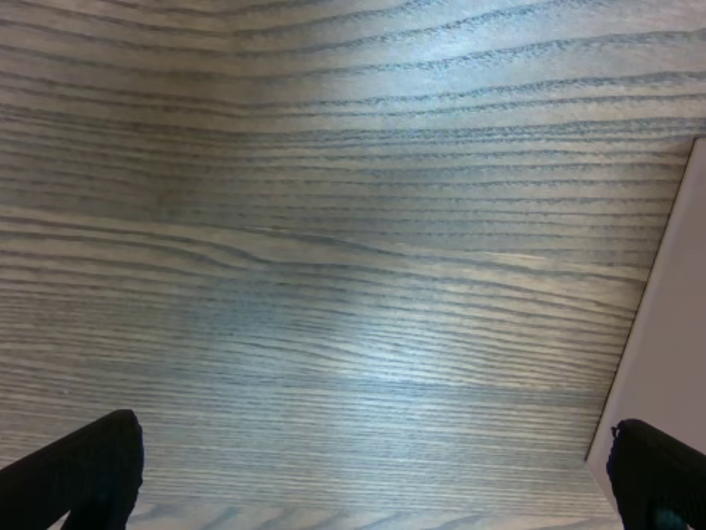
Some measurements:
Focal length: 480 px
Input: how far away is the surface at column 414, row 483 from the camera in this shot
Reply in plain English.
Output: The camera is 26.4 centimetres from the surface at column 414, row 483.
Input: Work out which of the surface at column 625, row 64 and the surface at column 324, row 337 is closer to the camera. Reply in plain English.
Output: The surface at column 625, row 64 sits closer.
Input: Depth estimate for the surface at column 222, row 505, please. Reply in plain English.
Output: Depth: 26.6 centimetres.
